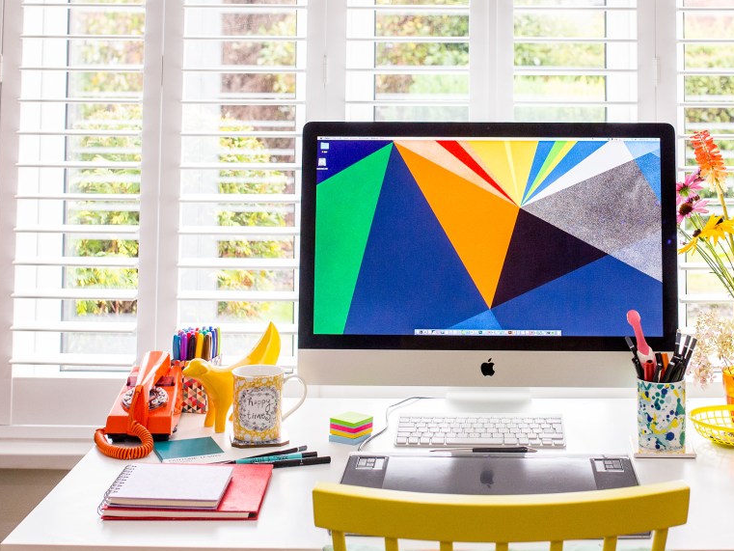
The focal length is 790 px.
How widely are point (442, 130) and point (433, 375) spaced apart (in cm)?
45

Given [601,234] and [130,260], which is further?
[130,260]

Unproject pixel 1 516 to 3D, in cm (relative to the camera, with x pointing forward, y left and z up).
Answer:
(188, 77, -51)

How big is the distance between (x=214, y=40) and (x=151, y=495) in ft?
3.24

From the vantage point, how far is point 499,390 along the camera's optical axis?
158 centimetres

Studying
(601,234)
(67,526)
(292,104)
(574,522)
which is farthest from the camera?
(292,104)

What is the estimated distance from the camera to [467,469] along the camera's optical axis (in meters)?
1.23

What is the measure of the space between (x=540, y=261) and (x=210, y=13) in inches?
39.2

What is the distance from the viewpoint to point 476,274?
4.68 feet

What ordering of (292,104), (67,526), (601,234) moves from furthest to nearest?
(292,104), (601,234), (67,526)

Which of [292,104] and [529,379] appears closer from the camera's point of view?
[529,379]

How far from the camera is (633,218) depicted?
139cm

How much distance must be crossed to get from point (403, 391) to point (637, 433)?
567mm

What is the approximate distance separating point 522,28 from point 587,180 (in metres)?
0.49

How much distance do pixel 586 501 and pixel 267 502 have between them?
0.54 meters

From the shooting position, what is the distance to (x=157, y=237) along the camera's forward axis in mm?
1810

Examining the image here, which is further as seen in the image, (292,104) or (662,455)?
(292,104)

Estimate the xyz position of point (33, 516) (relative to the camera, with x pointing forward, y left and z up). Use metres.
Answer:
(1.17, 0.44, -0.32)

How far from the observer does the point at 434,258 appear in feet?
4.72

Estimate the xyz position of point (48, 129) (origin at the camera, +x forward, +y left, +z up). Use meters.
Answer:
(1.83, 0.69, 0.32)

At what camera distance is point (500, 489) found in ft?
3.75

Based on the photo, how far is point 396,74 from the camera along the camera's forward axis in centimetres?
173

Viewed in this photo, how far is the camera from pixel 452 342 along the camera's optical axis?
1429 millimetres
